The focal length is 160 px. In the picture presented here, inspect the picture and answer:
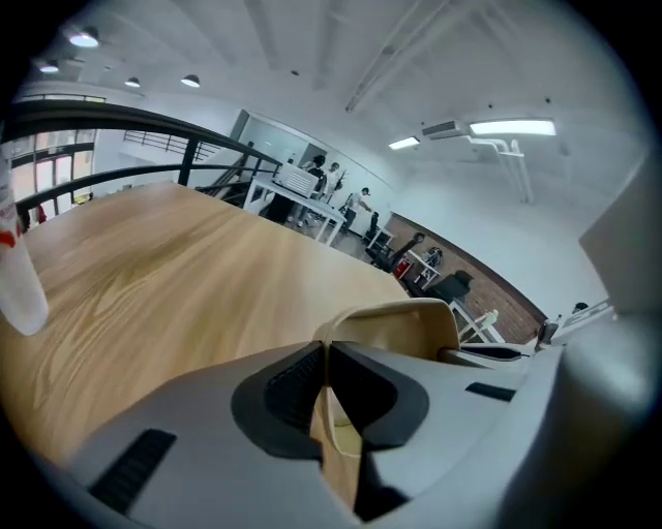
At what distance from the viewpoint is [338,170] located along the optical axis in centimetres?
432.9

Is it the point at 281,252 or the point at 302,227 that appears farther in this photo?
the point at 302,227

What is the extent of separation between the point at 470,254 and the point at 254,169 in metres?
3.705

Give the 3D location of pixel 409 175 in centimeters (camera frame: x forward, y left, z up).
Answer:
(438.0, -270.7, 299.9)

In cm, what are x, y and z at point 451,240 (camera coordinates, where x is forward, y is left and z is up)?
(264.4, -251.6, 51.3)

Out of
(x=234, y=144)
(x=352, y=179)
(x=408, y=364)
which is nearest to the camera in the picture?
(x=408, y=364)

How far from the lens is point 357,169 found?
170.71 inches

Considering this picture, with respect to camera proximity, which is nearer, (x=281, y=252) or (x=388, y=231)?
(x=281, y=252)

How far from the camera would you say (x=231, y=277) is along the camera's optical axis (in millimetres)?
273

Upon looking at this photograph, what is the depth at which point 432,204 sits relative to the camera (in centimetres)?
332.0

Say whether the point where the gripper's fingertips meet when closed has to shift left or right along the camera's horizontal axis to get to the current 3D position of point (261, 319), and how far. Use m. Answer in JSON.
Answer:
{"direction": "left", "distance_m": 0.116}

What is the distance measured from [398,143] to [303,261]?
414.6cm

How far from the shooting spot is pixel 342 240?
3962mm

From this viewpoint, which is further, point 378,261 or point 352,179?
point 352,179

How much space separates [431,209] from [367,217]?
2179 millimetres

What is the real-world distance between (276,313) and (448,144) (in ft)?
13.358

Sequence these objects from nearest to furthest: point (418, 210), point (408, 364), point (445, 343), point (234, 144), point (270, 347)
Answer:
1. point (408, 364)
2. point (445, 343)
3. point (270, 347)
4. point (234, 144)
5. point (418, 210)

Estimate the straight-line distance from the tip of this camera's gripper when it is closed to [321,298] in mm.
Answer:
258

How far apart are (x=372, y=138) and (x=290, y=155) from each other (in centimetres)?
284.6

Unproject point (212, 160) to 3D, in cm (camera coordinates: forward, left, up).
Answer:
(248.8, 243.6, 223.8)

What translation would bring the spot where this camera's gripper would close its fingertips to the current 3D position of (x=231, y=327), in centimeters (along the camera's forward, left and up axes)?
(8.7, 14.8, -3.7)

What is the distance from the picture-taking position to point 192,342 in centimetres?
14.9

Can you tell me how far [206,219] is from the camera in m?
0.373

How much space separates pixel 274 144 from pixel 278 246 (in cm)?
606.0

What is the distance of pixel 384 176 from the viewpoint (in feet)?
14.543

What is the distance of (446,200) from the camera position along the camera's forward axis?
2.947 m

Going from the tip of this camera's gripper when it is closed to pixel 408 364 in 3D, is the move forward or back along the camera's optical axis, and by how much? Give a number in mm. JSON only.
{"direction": "back", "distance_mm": 43}
